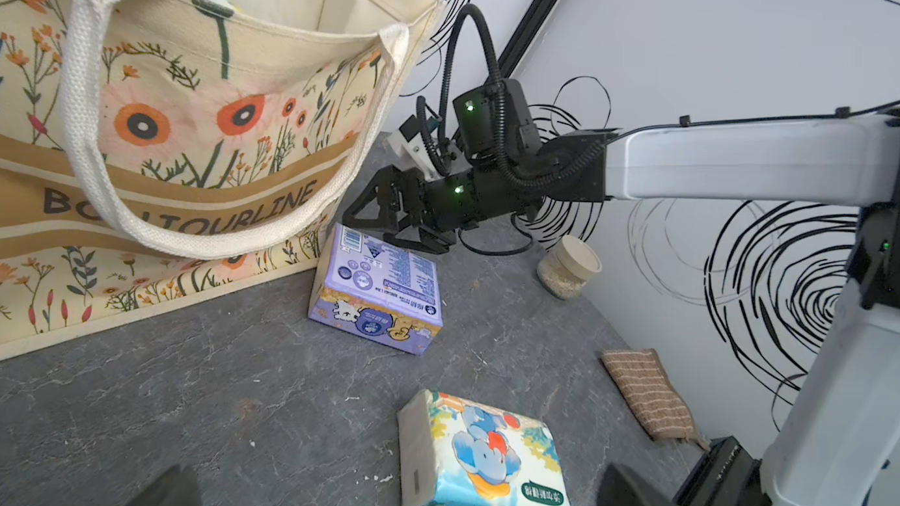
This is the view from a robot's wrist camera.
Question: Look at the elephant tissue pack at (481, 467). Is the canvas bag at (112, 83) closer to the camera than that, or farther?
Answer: Closer

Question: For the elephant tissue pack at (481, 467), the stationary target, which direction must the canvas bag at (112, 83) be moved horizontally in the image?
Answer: Right

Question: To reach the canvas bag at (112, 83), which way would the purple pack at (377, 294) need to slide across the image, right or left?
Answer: Left

